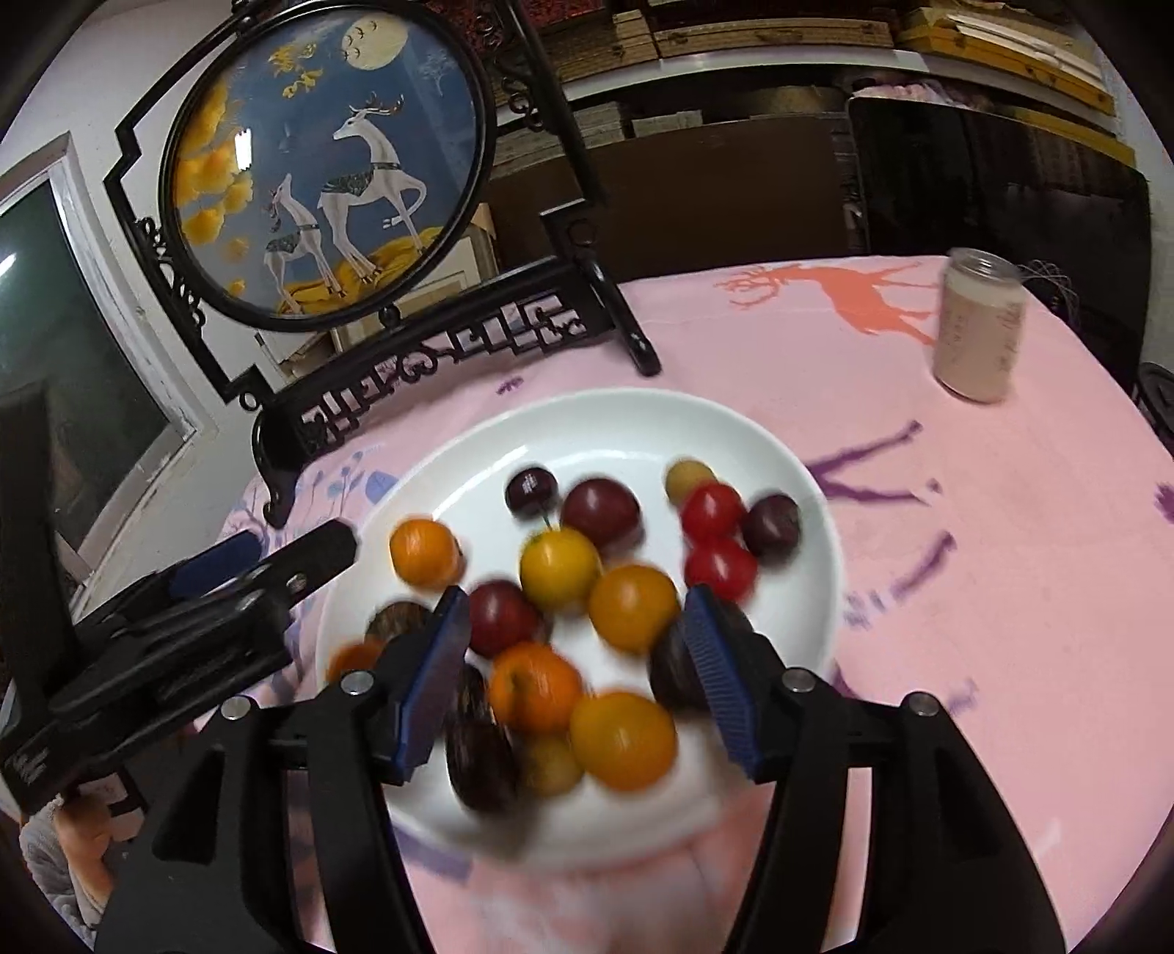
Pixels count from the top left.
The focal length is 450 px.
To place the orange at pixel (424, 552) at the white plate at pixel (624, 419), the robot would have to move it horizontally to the right in the image.
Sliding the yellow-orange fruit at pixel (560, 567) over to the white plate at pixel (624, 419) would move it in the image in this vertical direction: up.
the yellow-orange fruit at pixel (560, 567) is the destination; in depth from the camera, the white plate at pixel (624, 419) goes closer
